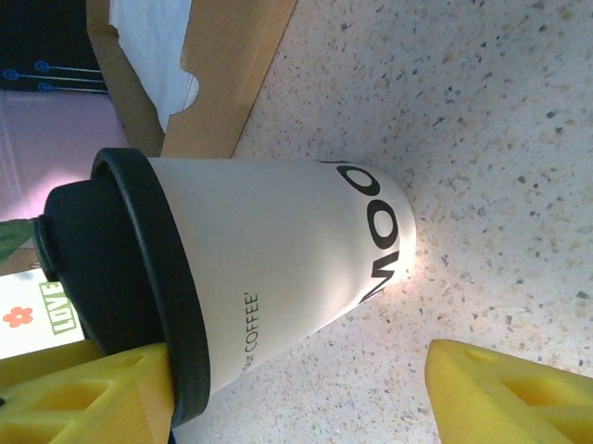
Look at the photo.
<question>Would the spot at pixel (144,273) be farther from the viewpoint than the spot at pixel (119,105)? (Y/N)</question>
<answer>N</answer>
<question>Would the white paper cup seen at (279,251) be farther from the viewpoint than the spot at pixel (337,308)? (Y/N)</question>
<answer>N</answer>
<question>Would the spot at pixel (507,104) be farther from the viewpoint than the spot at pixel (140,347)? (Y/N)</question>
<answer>Y</answer>
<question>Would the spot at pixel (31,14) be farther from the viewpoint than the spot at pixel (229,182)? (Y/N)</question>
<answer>Y</answer>
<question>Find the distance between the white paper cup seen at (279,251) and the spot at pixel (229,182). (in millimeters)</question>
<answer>24 mm</answer>
